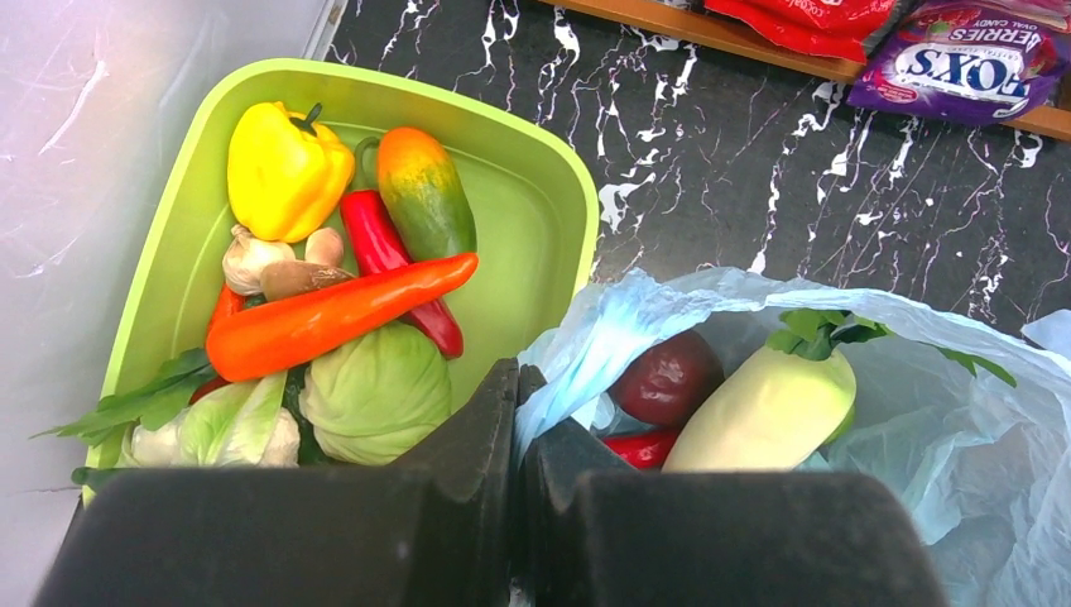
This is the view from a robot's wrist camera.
Centring the pale vegetable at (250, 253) horizontally in the photo means moving it to the right.
The orange-red pepper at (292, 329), as compared with the dark red apple, is found further to the left in the image.
In the frame, the cabbage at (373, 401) relative to the dark red apple is on the left.
